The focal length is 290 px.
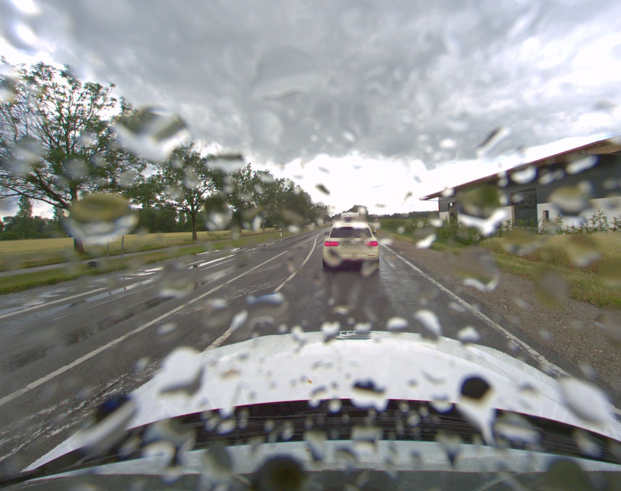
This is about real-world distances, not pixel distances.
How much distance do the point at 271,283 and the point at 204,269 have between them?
4.34 m

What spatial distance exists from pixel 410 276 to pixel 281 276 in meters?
3.54

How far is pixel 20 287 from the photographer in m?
10.5

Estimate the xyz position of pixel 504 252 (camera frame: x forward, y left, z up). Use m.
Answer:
(13.12, -9.24, -0.35)

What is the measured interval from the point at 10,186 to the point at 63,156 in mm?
4690

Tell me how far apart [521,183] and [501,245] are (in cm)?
3208

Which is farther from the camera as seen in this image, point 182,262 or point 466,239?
point 466,239

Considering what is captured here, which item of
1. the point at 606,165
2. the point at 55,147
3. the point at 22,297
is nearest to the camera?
the point at 22,297

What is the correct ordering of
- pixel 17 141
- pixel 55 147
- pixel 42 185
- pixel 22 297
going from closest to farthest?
pixel 22 297 → pixel 17 141 → pixel 42 185 → pixel 55 147

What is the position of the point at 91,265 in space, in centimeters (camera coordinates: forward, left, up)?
(1583, 1052, -85)

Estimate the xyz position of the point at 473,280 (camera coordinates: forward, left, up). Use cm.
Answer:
(722, -418, -88)

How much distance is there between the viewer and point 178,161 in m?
31.8

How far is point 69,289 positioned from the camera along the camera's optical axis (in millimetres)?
9226

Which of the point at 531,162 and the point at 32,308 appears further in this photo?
the point at 531,162

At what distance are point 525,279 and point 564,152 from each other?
24.3 metres

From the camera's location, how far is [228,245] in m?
25.5

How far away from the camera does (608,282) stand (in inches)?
248

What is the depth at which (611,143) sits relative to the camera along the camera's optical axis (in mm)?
20826

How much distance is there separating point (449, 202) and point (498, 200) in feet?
78.3

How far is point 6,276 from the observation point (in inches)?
511

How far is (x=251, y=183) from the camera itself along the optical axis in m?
48.1

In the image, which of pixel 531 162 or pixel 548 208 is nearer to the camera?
pixel 531 162

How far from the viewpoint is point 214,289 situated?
7.32 metres
